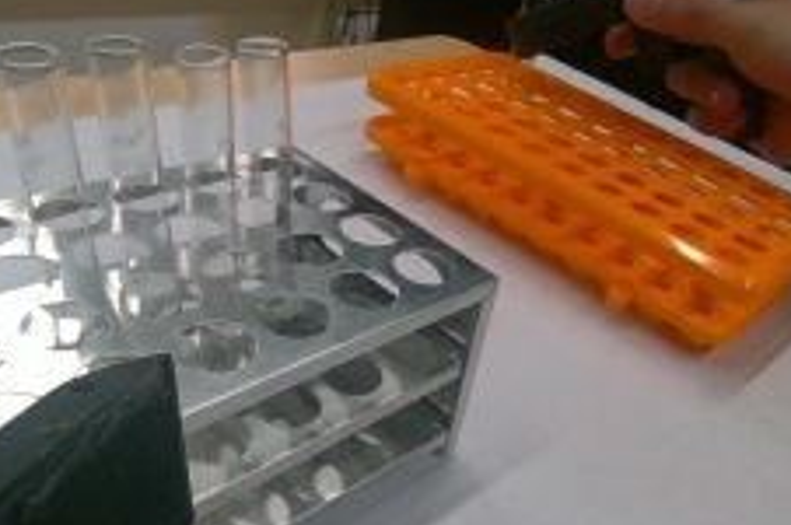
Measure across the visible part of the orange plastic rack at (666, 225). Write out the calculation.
Physical span ≈ 24.0 cm
Opposite edges: (373, 80), (784, 292)
Apparent span = √((784 - 373)² + (292 - 80)²) = 462 px
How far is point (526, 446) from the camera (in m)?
0.285
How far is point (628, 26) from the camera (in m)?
0.404
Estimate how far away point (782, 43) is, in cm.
36.7
